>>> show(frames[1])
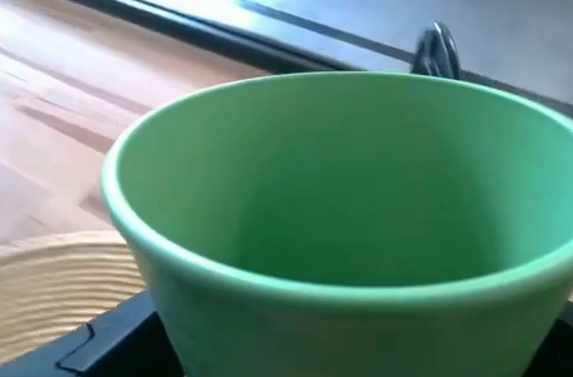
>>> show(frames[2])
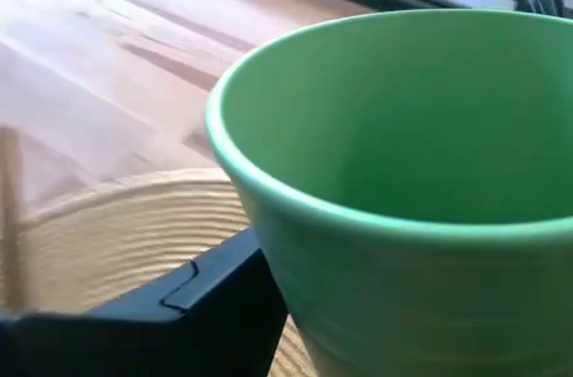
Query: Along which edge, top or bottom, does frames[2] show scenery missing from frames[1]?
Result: bottom
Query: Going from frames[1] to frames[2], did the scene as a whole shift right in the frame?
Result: yes
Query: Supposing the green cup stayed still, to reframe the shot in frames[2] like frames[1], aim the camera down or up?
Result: up
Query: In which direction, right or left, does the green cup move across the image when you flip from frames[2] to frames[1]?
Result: left
